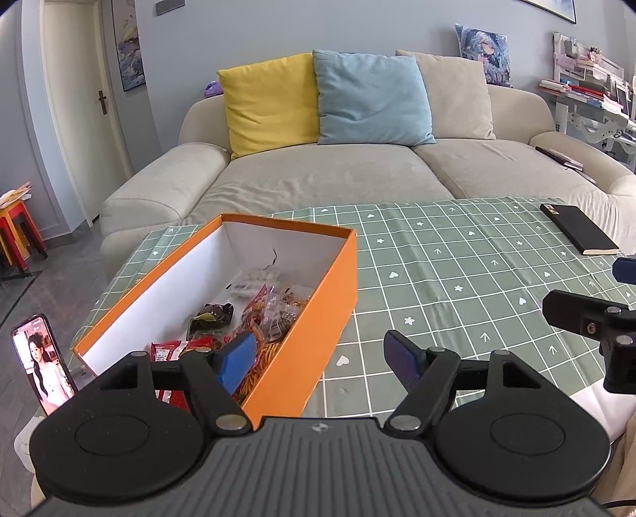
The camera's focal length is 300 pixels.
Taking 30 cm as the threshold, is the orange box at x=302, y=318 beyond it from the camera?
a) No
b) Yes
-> a)
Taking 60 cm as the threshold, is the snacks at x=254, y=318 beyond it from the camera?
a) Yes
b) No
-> b)
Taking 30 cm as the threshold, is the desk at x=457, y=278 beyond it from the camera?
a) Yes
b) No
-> a)
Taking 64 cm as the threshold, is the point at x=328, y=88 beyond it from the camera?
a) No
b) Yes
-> b)
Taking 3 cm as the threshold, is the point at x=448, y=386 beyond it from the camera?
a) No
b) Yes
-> b)
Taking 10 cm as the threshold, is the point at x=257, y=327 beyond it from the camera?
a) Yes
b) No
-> a)
